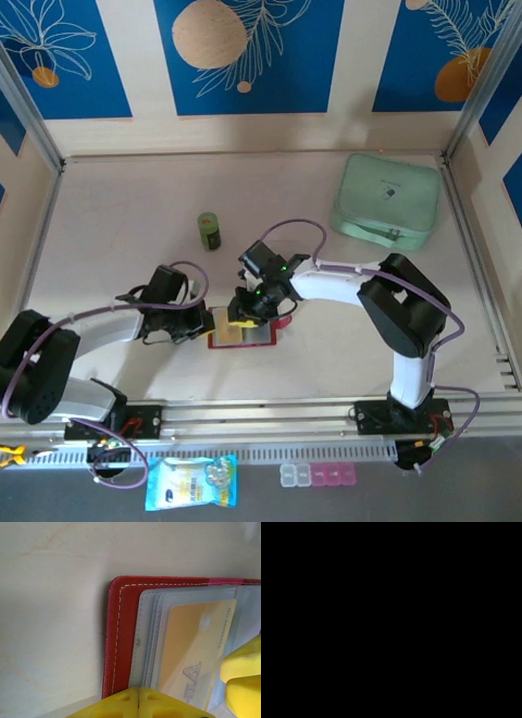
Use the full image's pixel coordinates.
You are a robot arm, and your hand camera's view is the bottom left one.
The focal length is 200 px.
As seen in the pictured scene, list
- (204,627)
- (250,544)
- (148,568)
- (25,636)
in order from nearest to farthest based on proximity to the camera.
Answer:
(25,636)
(148,568)
(204,627)
(250,544)

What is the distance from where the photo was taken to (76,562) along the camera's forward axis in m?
0.063

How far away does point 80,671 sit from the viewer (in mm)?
77

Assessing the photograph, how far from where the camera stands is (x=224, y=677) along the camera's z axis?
12.0cm

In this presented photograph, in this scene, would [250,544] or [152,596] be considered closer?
[152,596]

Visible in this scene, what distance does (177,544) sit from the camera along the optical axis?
0.087m

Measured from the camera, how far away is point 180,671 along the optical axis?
0.334ft

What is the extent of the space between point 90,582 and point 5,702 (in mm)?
48

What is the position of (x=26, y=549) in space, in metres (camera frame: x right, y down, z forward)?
(-0.028, -0.019, 0.054)

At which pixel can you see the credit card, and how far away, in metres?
(195,647), 0.103 metres

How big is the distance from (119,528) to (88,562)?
1.6 cm

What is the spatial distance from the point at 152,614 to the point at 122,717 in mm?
40

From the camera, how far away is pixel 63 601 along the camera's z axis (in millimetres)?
64

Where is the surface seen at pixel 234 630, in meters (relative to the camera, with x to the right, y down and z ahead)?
(0.071, 0.007, 0.133)

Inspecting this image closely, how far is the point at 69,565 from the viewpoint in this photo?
6.2cm

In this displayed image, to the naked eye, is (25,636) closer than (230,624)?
Yes

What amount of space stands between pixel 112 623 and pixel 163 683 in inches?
1.80

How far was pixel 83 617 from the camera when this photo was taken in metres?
0.071
